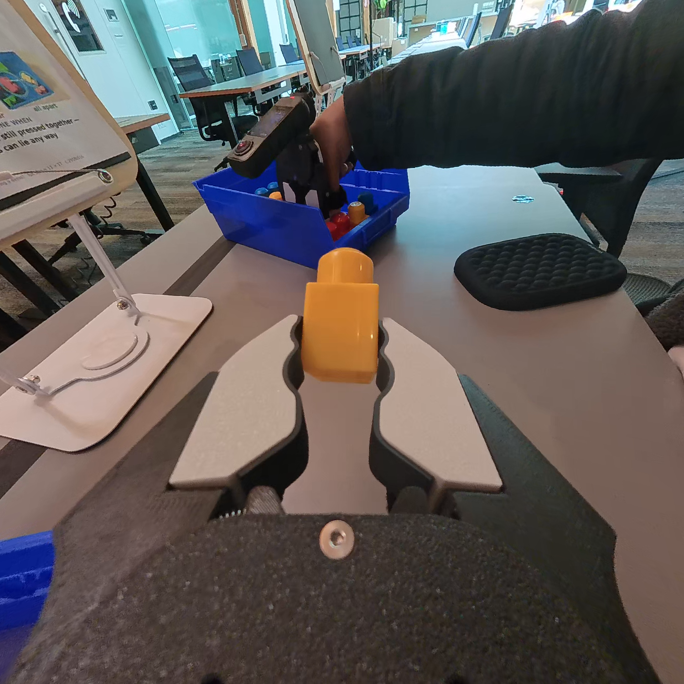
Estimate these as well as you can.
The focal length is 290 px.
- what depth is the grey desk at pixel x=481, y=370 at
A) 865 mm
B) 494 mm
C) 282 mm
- C
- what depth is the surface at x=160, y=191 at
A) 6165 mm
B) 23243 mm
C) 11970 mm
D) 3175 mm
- D
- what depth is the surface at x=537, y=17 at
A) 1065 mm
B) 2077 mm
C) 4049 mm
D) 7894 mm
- C
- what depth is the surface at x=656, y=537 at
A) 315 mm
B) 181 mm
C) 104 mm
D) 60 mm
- B
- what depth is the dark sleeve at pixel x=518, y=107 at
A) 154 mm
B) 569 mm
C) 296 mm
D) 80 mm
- C
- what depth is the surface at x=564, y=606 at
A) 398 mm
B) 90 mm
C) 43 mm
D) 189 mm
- C
